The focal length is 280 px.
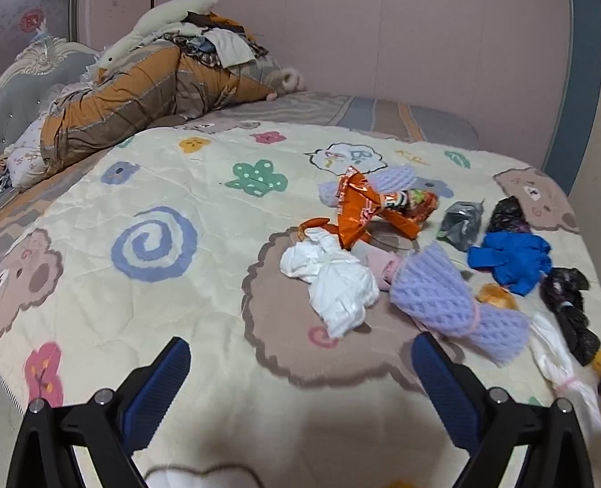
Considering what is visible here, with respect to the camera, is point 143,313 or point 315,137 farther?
point 315,137

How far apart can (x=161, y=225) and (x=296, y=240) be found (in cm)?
16.7

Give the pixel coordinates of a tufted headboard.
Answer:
(0, 114)

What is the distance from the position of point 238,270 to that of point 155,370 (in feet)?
0.611

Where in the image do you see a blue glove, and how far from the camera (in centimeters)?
[510, 259], 24.5 centimeters

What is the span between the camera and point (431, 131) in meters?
0.943

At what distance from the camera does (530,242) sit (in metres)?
0.242

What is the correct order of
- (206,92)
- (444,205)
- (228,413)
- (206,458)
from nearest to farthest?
(206,458) < (228,413) < (444,205) < (206,92)

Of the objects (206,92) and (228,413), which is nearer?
(228,413)

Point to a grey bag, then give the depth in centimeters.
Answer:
(461, 223), 29.0 centimeters

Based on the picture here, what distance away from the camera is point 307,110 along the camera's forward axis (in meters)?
1.090

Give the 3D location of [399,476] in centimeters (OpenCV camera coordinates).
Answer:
(5.9, 13.5, 11.0)

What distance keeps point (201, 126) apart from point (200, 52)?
62.6 centimetres

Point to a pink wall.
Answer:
(412, 29)

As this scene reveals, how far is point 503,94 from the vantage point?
1.114 m

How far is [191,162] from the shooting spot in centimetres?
43.2

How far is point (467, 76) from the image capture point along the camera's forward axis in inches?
45.68

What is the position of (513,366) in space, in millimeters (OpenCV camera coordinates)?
(187, 104, 169)

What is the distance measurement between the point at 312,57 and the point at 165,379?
71.94 inches

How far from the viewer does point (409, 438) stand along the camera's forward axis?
13.0 cm

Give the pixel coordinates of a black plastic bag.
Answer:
(569,311)

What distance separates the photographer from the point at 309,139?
1.937 ft

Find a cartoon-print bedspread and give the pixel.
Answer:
(175, 208)
